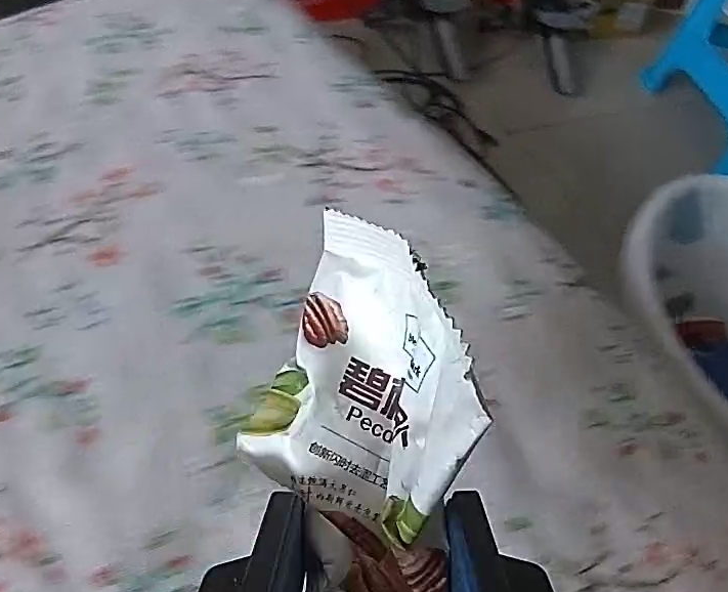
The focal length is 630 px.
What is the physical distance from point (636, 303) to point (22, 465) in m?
0.27

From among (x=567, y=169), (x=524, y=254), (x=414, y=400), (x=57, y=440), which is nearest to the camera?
(x=414, y=400)

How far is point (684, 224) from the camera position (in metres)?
0.35

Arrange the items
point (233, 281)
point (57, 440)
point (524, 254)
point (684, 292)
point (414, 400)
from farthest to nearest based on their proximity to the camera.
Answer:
1. point (684, 292)
2. point (524, 254)
3. point (233, 281)
4. point (57, 440)
5. point (414, 400)

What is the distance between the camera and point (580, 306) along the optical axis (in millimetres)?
245

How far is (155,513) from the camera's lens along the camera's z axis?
0.568 ft

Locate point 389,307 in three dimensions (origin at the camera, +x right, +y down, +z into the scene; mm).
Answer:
(5, 2, 122)

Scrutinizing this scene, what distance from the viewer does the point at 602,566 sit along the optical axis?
178 millimetres

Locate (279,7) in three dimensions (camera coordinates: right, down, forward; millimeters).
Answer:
(-53, -178, 356)

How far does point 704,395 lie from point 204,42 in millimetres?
311

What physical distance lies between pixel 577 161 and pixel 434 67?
26.3cm

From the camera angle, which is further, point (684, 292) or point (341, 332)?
point (684, 292)

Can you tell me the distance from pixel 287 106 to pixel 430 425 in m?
0.23

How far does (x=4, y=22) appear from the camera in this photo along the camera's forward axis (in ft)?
1.06

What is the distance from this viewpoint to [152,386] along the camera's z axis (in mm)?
199

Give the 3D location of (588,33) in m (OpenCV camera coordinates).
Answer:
(0.421, -0.507, 1.068)

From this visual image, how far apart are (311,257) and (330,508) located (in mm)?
140

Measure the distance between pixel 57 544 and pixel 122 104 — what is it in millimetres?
209

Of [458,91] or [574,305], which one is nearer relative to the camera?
[574,305]

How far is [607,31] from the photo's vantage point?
1096 mm

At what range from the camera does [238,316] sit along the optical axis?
0.22m

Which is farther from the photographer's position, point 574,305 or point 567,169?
point 567,169

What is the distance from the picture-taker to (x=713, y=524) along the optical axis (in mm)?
190
